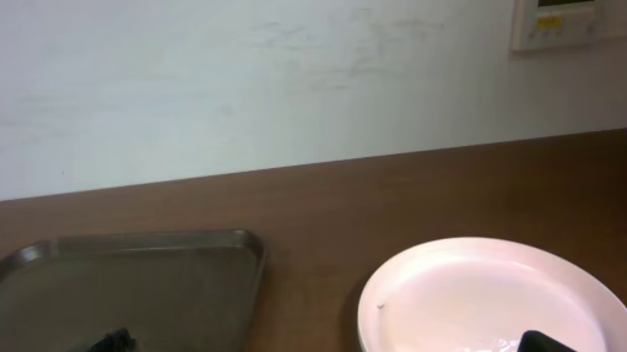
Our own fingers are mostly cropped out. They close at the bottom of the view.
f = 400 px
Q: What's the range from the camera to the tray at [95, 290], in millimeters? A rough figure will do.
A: That's 395 millimeters.
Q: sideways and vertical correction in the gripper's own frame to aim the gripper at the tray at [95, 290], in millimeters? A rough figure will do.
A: The gripper should go 229 millimeters to the left and 171 millimeters down.
